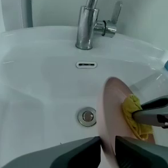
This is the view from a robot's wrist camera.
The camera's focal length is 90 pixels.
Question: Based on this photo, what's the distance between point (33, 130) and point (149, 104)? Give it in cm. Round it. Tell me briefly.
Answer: The real-world distance between point (33, 130) and point (149, 104) is approximately 32 cm.

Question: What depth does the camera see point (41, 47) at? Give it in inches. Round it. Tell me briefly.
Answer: Point (41, 47) has a depth from the camera of 9 in.

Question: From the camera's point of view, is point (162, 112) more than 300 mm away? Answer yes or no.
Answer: No

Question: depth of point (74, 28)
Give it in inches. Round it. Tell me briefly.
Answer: The estimated depth of point (74, 28) from the camera is 10 in.

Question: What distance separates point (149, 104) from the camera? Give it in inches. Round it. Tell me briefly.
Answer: The camera sees point (149, 104) at a depth of 7 in.

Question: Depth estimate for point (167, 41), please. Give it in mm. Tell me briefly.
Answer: Seen from the camera, point (167, 41) lies at a depth of 391 mm.

